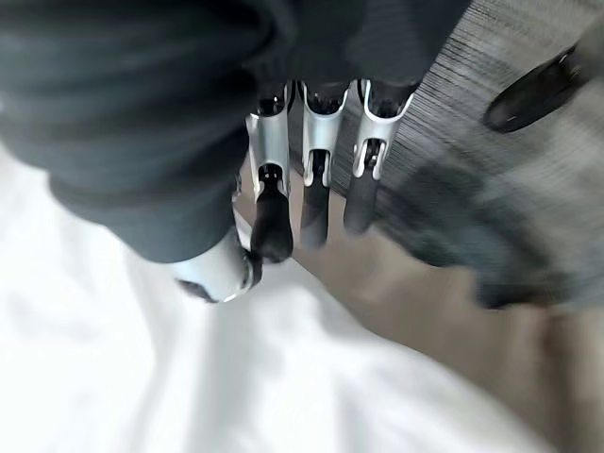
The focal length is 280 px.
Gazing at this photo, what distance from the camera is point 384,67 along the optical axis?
67mm

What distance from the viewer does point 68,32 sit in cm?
3.6

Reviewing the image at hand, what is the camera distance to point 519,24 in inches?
18.29

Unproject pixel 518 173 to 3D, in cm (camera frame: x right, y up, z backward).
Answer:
(42.2, 12.1, -53.4)

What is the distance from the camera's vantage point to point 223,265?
0.289 ft

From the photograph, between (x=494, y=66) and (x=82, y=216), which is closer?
(x=82, y=216)

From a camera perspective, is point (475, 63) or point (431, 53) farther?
point (475, 63)

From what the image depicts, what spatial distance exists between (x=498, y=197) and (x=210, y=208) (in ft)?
2.16

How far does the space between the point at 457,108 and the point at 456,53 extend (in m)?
0.09

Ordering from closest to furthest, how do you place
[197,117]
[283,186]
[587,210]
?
[197,117] → [283,186] → [587,210]

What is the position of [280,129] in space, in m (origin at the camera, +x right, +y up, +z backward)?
(-0.005, 0.044, -0.117)

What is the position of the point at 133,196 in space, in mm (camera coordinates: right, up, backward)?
(-32, 8, -58)

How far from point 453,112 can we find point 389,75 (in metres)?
0.60

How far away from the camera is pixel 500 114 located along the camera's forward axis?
50.1 centimetres

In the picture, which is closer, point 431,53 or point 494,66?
point 431,53

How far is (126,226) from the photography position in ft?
0.21

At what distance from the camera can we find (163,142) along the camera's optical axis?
0.05 meters

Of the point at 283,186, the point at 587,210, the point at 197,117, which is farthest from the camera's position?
the point at 587,210

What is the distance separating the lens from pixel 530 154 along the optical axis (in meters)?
0.52

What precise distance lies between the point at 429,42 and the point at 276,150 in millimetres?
70

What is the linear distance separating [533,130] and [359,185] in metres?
0.57

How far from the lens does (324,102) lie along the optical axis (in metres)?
0.11

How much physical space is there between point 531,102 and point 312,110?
535 mm
